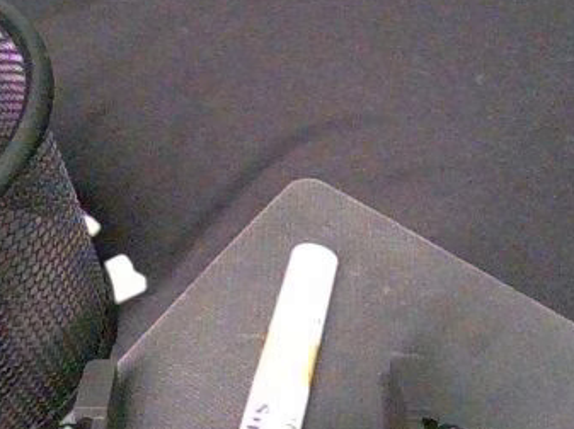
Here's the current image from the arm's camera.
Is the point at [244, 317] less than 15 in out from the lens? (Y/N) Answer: Y.
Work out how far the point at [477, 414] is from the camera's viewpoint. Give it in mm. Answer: Roughly 192 mm.
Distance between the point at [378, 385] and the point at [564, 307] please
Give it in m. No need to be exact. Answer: Roughly 0.07 m.
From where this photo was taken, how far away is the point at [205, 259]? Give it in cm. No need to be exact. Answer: Roughly 22 cm.
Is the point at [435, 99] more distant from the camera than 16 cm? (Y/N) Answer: Y.
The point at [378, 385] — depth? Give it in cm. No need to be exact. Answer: Roughly 20 cm.
